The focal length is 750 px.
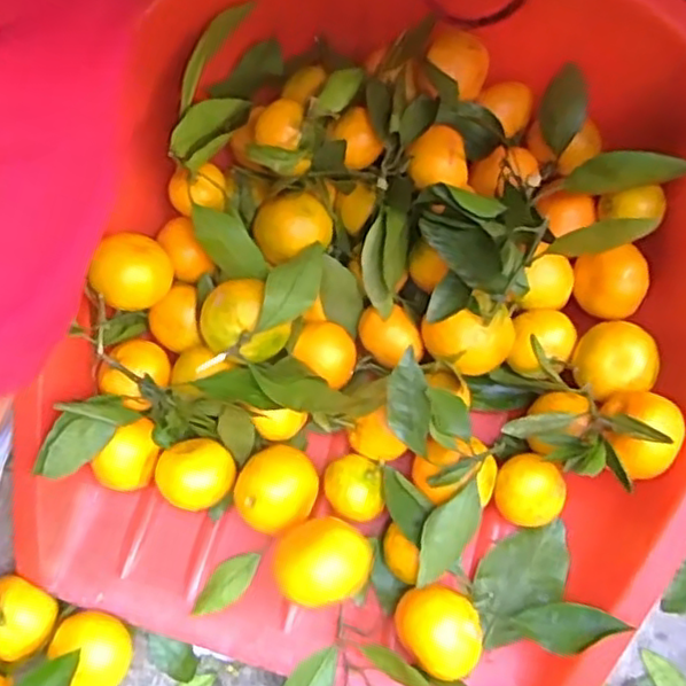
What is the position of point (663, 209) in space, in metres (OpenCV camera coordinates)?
(0.220, -0.092, 0.522)

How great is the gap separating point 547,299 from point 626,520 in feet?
0.539

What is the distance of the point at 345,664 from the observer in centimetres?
50.9

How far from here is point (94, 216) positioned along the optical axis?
345mm

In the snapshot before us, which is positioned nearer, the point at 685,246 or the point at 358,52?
the point at 685,246

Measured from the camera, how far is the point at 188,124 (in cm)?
51.5

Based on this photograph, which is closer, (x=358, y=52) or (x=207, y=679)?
(x=207, y=679)

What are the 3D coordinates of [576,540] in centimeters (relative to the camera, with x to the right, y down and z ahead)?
(15.9, 13.5, 51.5)

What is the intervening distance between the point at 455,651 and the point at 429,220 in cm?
28.1

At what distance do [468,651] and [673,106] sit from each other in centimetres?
37.7

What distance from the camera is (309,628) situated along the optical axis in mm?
518

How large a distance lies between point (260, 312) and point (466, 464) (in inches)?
6.60

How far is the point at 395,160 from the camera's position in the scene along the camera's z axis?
0.512 m

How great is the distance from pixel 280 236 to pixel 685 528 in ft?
1.056

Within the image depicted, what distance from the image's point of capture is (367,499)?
0.510 meters

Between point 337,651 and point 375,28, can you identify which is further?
point 375,28

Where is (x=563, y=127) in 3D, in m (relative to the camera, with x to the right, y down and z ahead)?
(0.156, -0.152, 0.537)

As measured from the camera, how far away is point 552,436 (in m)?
0.497

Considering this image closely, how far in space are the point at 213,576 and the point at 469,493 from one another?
0.186 m

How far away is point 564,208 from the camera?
557mm

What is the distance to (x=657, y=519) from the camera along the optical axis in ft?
1.542
